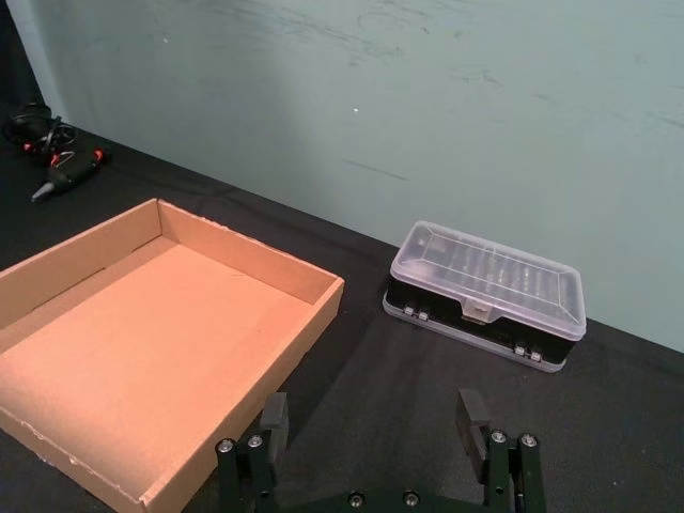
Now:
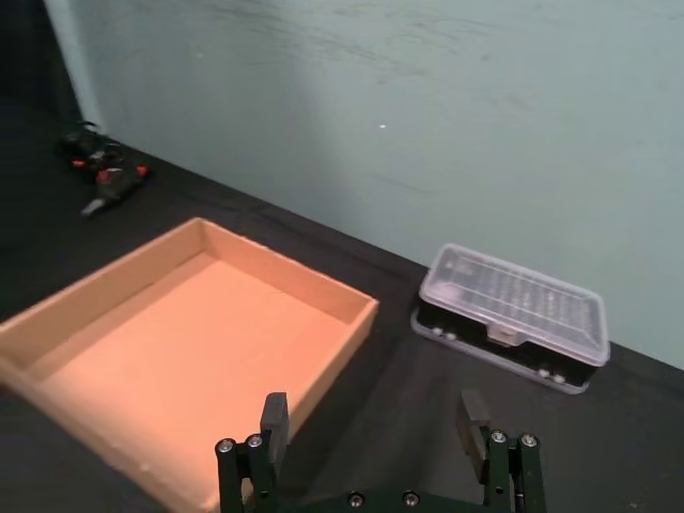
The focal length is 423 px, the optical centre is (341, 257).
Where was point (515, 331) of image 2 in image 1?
[490, 308]
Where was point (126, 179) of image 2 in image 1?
[81, 162]
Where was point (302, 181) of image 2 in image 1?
[276, 169]
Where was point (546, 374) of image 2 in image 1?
[523, 352]
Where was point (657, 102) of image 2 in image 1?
[631, 76]
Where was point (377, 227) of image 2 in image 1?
[354, 215]
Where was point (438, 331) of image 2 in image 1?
[410, 311]
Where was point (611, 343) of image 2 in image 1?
[590, 320]
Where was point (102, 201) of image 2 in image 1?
[52, 185]
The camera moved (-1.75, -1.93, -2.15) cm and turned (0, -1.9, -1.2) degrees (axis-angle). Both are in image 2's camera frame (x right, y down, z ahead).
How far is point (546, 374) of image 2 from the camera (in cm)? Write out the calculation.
In image 1: (523, 352)
Lens distortion: small
Without the rotation = (523, 352) rotated by (0, 1.9, 1.2) degrees = (538, 357)
Shift in y = 357 - 374 = -17 px
Pixels from centre = 357 - 257 = 100 px
Depth = (focal length * move down - pixels from centre * move ahead) / shift = (423 * (-1.93) - 100 * (-2.15)) / (-17) = (-816.39 - (-215)) / (-17) = -601.39 / (-17) = 35.4 cm
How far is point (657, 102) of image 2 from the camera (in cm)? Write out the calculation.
In image 1: (631, 76)
Lens distortion: small
Without the rotation = (631, 76) rotated by (0, 1.9, 1.2) degrees = (656, 78)
Shift in y = 78 - 102 = -24 px
Pixels from centre = 78 - 257 = -179 px
Depth = (focal length * move down - pixels from centre * move ahead) / shift = (423 * (-1.93) - (-179) * (-2.15)) / (-24) = (-816.39 - 384.85) / (-24) = -1201.24 / (-24) = 50.1 cm
